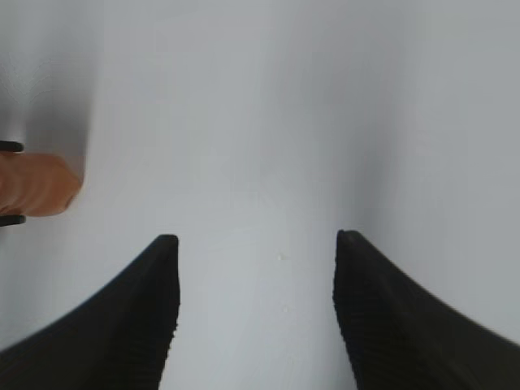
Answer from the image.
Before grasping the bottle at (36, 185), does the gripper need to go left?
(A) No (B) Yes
B
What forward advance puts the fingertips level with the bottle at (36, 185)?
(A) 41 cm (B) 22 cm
B
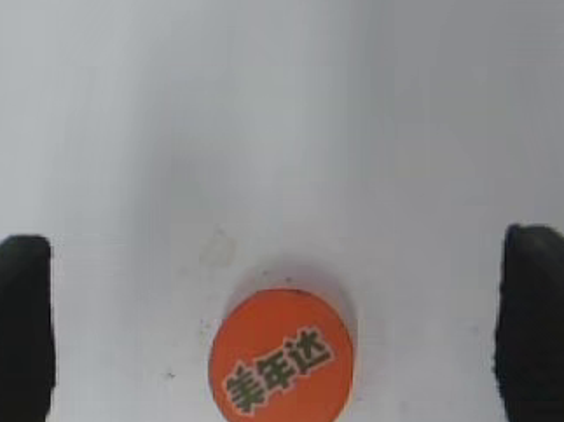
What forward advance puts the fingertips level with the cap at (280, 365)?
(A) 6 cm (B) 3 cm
B
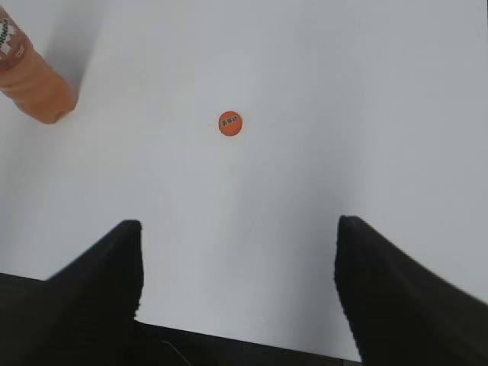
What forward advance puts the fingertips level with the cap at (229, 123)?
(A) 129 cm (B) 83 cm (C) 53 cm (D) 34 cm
D
